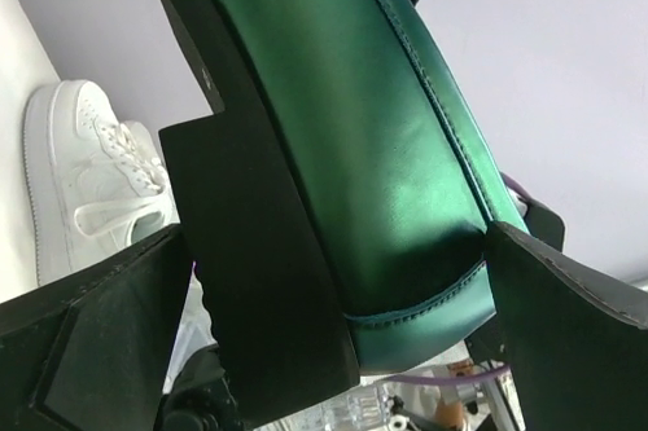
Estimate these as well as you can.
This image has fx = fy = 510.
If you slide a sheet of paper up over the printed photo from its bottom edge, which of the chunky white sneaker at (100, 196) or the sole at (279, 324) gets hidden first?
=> the sole
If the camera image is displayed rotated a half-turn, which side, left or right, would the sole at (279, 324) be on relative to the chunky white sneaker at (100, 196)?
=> left
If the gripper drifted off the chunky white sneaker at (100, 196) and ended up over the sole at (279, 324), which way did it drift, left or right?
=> right
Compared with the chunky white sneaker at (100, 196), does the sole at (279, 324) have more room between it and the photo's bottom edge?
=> no
